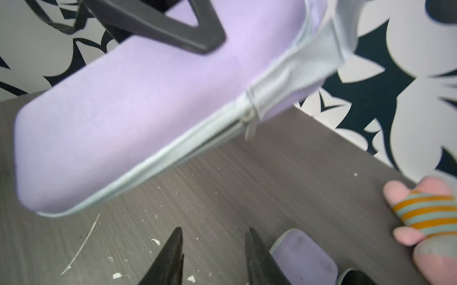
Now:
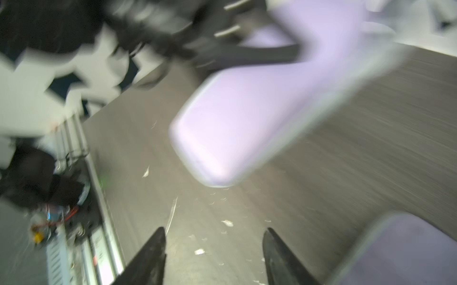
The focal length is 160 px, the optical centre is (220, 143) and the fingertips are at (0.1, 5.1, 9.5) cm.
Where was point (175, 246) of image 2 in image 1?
[83, 272]
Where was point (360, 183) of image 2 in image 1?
[272, 207]
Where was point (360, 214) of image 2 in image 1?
[269, 231]
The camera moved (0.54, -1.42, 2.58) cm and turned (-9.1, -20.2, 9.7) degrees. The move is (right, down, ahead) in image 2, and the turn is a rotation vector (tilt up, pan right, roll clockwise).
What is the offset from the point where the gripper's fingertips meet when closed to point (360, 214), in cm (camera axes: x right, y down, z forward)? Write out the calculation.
Same point in image 1: (269, 231)
Lens distortion: small, but non-square pixels can throw off triangulation
Depth ~ 22.3 cm
Right of the camera ~ 19.6 cm
Down from the camera ~ 9.2 cm
From the fingertips = (right, down, depth) - fingertips = (19.6, 9.2, 22.3) - (0.1, 5.1, 9.5) = (19.5, 4.1, 12.8) cm
Between the fingers? no
